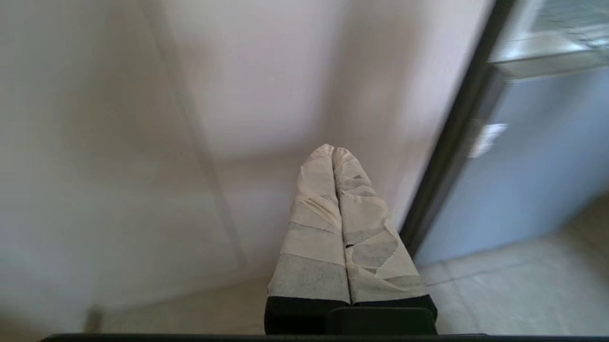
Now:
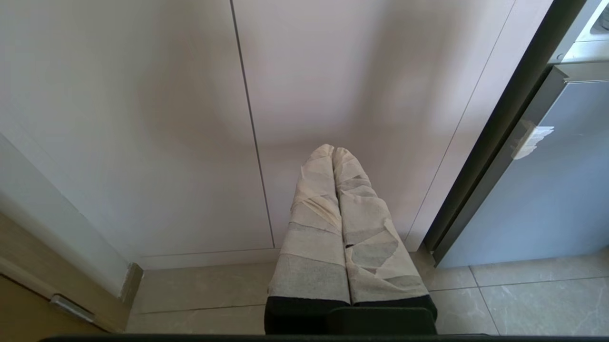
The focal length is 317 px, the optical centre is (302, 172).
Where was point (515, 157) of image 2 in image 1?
[475, 156]
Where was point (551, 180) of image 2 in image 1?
[507, 172]
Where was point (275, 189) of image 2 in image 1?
[236, 212]
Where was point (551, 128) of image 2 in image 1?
[505, 125]
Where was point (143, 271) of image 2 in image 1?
[104, 314]
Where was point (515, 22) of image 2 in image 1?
[455, 26]
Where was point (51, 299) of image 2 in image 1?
out of view
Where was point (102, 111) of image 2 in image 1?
[23, 154]
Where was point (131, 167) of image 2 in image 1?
[71, 210]
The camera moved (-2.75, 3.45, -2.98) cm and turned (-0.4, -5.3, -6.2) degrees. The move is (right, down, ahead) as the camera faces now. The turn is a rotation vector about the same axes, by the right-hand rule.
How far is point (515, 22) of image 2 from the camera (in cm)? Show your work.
Same point in image 1: (455, 26)
Lens distortion: small
With the camera's turn undone = (455, 26) rotated by (0.4, 5.3, 6.2) degrees = (510, 35)
Disparity in y = 35 - 22 = 13 px
Pixels from centre = 35 - 172 = -137 px
Depth = (focal length * move down - pixels from centre * move ahead) / disparity = (317 * 3.45 - (-137) * (-2.98)) / 13 = (1093.65 - 408.26) / 13 = 685.39 / 13 = 52.7 cm
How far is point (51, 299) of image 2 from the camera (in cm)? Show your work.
Same point in image 1: out of view, so can't triangulate
Depth by eye ≈ 70.2 cm
